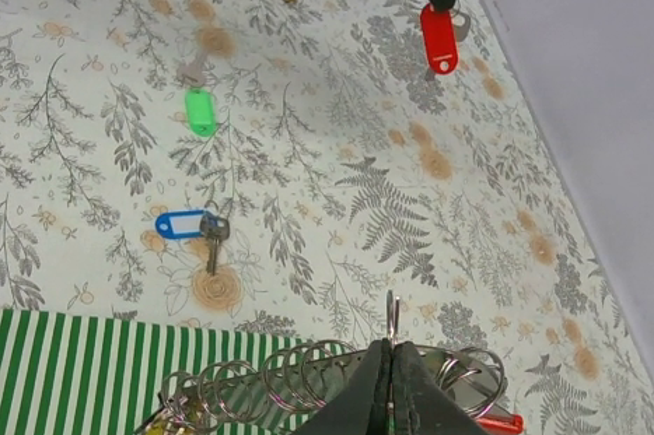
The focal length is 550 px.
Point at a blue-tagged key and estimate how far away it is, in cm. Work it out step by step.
Location: (172, 224)
Edges: (156, 224), (199, 224)
Apparent span = 199 - 156 = 43 px
Actual span: about 3.2 cm
Distance = focal length * actual span / apparent span = 550 * 3.2 / 43 = 40.9 cm
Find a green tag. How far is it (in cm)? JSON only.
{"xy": [200, 108], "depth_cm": 48.0}
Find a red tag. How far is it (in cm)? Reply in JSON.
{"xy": [437, 25], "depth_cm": 37.5}
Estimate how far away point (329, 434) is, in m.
0.084
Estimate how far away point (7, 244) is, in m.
0.357
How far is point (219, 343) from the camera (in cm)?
39.8
